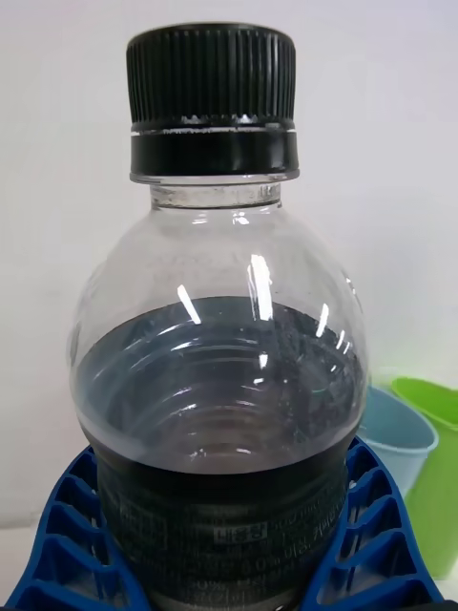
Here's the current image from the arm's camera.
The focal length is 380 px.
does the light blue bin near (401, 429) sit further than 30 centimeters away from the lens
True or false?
True.

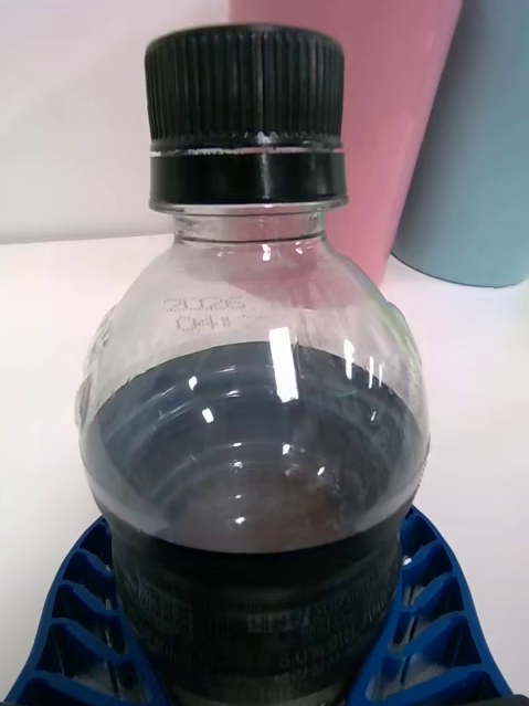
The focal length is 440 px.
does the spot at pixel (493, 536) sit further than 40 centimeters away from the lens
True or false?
False.

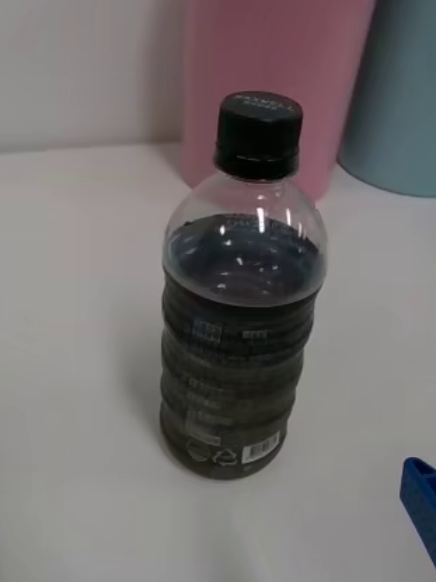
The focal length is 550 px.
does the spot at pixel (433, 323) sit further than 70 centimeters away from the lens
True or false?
False.

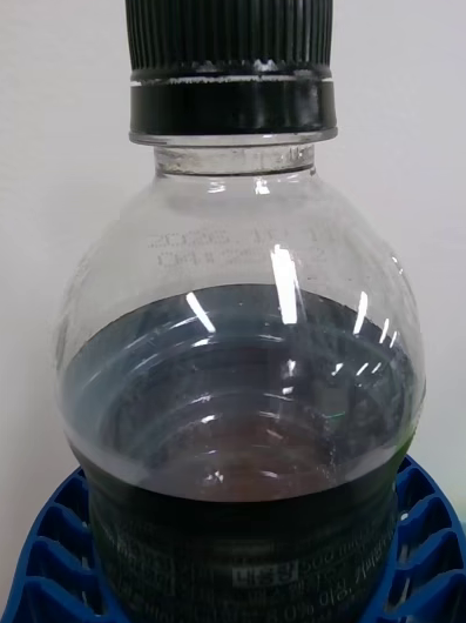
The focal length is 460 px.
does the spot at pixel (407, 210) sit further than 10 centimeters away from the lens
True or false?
True.

